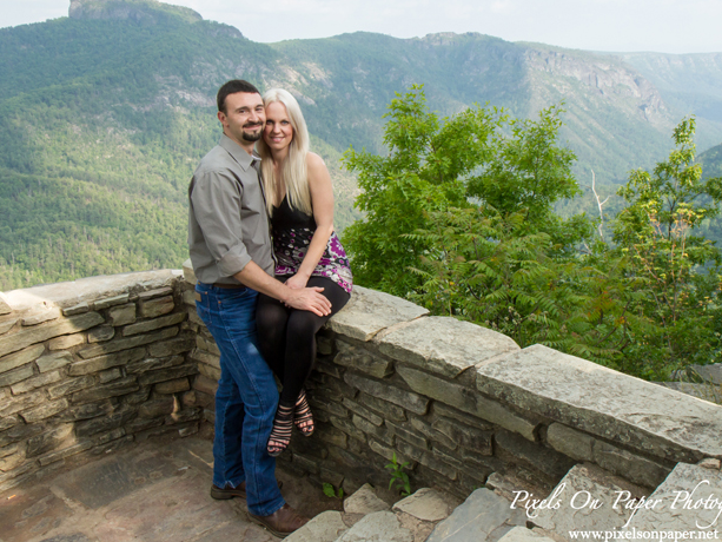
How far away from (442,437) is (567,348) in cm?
114

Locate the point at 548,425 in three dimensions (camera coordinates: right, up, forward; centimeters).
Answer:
(69, -57, 194)

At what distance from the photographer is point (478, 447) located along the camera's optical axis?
217 centimetres

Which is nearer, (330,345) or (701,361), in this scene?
(330,345)

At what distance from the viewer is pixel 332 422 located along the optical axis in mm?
2888

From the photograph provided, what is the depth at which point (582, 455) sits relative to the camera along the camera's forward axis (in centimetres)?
183

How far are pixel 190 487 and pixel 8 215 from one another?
9302cm

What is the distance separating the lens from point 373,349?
251 cm

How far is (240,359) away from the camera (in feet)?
8.25

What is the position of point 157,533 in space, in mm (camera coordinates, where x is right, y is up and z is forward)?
(-1060, -1363, 2739)

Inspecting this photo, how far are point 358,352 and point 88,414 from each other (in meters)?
1.91

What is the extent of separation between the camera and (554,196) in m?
12.7

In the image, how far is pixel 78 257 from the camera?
7070 cm

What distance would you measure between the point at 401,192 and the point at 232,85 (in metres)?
9.03

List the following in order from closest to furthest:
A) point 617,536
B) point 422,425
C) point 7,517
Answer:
point 617,536 → point 422,425 → point 7,517

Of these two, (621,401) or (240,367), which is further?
(240,367)

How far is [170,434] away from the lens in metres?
3.64

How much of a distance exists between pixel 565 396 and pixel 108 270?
7597 cm

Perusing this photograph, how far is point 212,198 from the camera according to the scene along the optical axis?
2.22 metres

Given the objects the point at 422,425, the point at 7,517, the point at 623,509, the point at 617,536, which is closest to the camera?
the point at 617,536

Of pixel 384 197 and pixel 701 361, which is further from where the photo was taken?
pixel 384 197

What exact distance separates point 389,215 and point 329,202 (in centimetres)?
927

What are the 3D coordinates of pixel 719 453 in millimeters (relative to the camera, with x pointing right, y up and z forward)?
(1058, -537, 1551)
